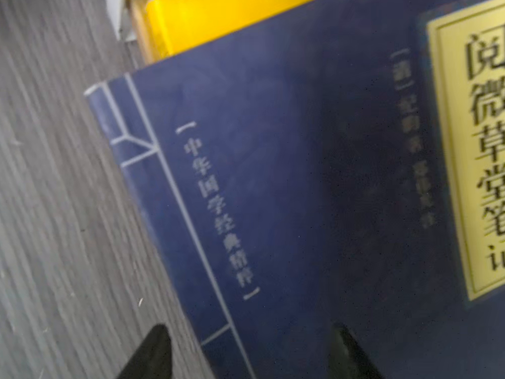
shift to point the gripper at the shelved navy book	Right: 3.1 cm / up: 4.2 cm
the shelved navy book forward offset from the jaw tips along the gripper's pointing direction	2.4 cm
